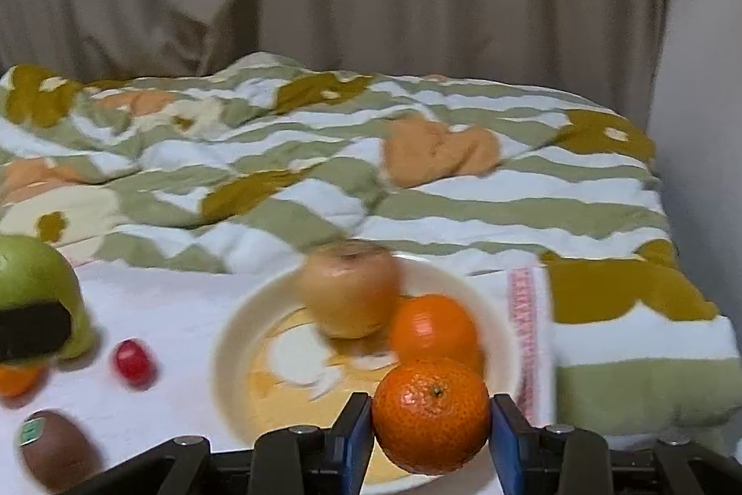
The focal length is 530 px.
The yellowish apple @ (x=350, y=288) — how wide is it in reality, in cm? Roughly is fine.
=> 7 cm.
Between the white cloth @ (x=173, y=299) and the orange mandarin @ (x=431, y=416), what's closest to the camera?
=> The orange mandarin.
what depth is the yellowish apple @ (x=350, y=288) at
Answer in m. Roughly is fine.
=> 0.34 m.
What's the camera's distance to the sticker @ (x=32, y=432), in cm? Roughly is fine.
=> 25 cm.
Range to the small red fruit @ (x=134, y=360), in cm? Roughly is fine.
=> 33 cm.
